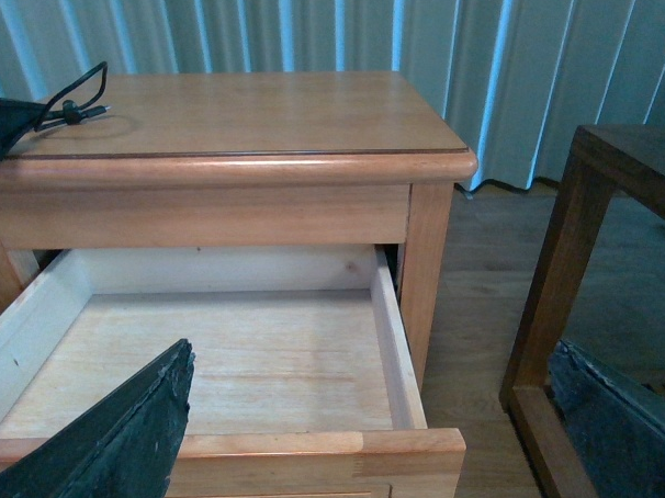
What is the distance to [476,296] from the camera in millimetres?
1084

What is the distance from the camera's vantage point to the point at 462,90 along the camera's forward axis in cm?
136.9

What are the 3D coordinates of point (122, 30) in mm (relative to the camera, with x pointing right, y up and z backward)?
(-575, 600, -1183)

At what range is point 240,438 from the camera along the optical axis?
0.240 m

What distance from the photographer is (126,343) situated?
451 mm

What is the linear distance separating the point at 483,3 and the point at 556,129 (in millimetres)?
481

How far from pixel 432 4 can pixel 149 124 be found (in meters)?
1.053

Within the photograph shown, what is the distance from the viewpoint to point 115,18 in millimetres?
1161

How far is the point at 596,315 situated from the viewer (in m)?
1.054

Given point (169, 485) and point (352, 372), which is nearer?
point (169, 485)

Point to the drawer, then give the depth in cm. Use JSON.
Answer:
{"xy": [250, 358], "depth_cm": 43.5}

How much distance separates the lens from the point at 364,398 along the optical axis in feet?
1.286

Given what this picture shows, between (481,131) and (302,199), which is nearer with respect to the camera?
(302,199)

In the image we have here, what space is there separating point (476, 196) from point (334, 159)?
1334 millimetres

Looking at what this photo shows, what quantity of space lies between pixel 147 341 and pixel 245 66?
1.024m

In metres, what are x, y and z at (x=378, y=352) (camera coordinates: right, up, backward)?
(0.046, -0.105, -0.441)

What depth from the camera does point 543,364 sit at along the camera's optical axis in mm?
716

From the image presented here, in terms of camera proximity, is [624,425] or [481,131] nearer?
[624,425]
